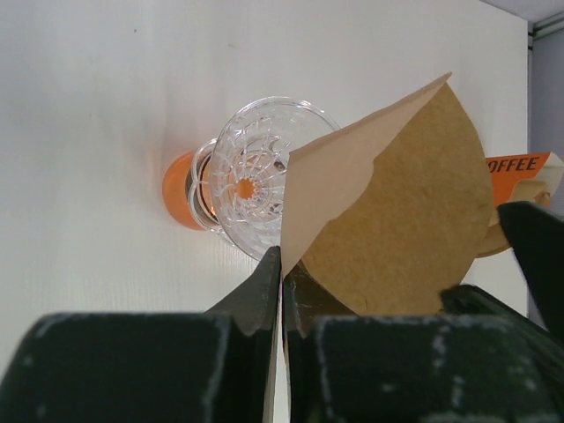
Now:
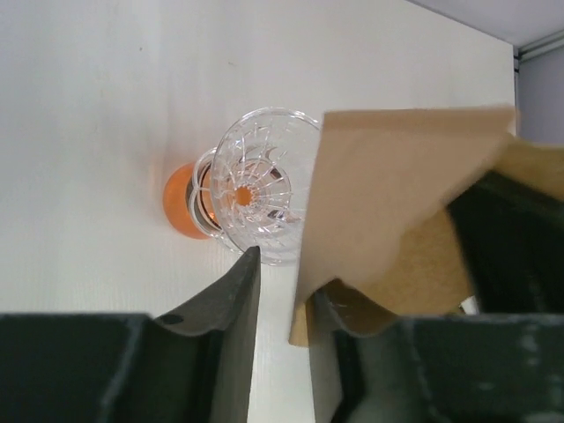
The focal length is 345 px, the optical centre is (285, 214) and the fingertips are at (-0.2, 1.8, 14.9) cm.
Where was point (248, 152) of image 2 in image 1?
[249, 144]
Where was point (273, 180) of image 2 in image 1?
[277, 172]
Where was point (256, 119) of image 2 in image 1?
[258, 110]
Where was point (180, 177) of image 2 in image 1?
[179, 167]
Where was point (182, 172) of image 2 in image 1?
[182, 161]
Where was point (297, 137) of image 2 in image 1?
[302, 128]
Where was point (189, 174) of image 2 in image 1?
[189, 166]
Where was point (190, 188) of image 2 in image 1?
[190, 181]
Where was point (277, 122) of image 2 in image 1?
[280, 113]
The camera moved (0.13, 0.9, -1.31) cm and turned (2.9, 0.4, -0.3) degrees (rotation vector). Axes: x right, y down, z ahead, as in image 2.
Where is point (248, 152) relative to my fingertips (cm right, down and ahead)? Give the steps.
Same point in image 1: (249, 144)
Lens distortion: small
Corrected for the turn = (249, 144) rotated by (-2.9, -0.4, 0.3) degrees = (247, 162)
Shift in y = 162 − 152 = 10 px
Pixels from centre = 162 − 214 = -52 px
Depth = (focal length × move down − pixels from centre × move ahead) / shift = (345 × 0.9 − (-52) × (-1.31)) / 10 = (310.5 − 68.12) / 10 = 242.38 / 10 = 24.2 cm
Right of the camera = (x − centre x) × depth / focal length = (248 − 285) × 24.2 / 345 = -2.6 cm
Down from the camera = (y − centre y) × depth / focal length = (152 − 214) × 24.2 / 345 = -4.3 cm
Offset = (right, down, depth) − fingertips = (-2.6, -4.3, 24.2) − (-0.2, 1.8, 14.9) = (-2.4, -6.1, 9.3) cm
Would closing now pinch that exact spot? no
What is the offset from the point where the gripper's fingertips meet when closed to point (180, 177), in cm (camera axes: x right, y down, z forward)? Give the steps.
Same point in image 1: (179, 167)
Lens distortion: small
Corrected for the turn = (179, 167) rotated by (-2.9, -0.4, 0.3) degrees = (177, 184)
Shift in y = 184 − 177 = 7 px, too small to triangulate
Estimated depth ≈ 37.1 cm
Right of the camera = (x − centre x) × depth / focal length = (180 − 285) × 37.1 / 345 = -11.3 cm
Down from the camera = (y − centre y) × depth / focal length = (177 − 214) × 37.1 / 345 = -4.0 cm
Offset = (right, down, depth) − fingertips = (-11.3, -4.0, 37.1) − (-0.2, 1.8, 14.9) = (-11.1, -5.8, 22.2) cm
Would closing now pinch that exact spot? no
